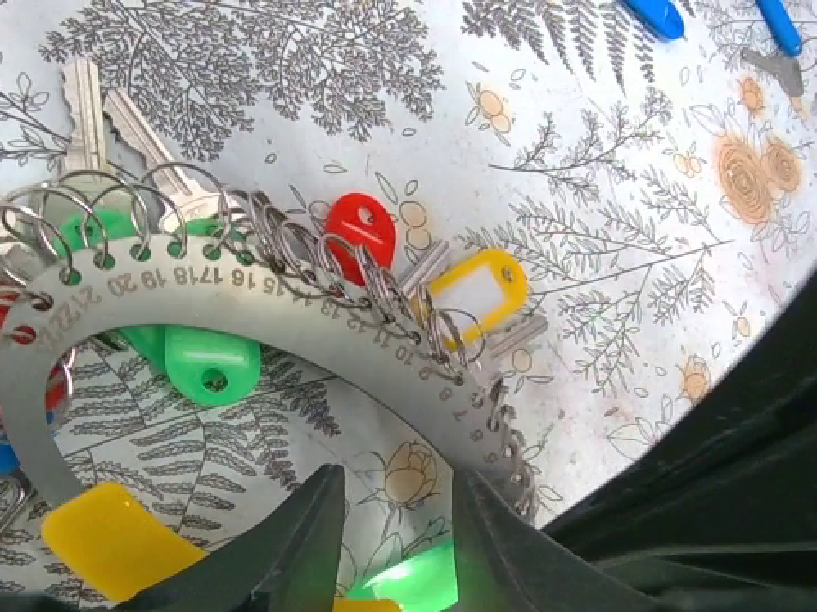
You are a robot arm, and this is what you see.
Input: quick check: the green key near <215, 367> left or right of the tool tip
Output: left
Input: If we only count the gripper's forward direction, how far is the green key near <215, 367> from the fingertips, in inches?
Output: 0.6 inches
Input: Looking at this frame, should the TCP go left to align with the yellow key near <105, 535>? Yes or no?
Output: yes
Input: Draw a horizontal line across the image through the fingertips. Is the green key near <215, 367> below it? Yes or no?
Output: no
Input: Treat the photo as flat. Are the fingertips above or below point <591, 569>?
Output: above
